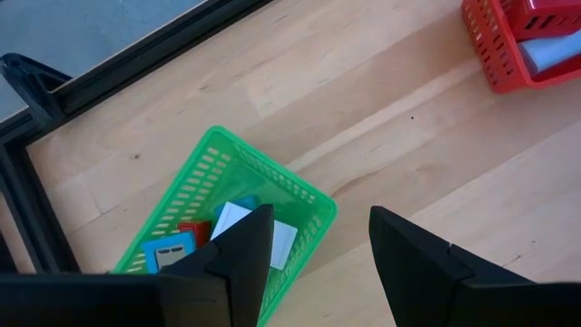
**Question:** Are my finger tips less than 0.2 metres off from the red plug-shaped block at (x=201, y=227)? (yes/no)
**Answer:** yes

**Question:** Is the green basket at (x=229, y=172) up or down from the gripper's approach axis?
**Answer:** down

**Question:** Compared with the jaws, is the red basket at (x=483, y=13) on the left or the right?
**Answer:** right

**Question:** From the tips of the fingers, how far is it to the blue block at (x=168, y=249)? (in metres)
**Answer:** 0.157 metres

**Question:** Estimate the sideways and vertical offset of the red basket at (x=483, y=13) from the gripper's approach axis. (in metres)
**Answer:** right: 0.140 metres, up: 0.091 metres

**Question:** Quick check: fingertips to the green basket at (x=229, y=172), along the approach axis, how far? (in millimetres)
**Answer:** 154 millimetres

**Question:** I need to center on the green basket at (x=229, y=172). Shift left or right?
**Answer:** left

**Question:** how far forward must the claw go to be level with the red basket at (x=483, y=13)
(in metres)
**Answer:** 0.163 metres

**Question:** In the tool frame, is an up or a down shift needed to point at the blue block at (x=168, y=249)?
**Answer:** down

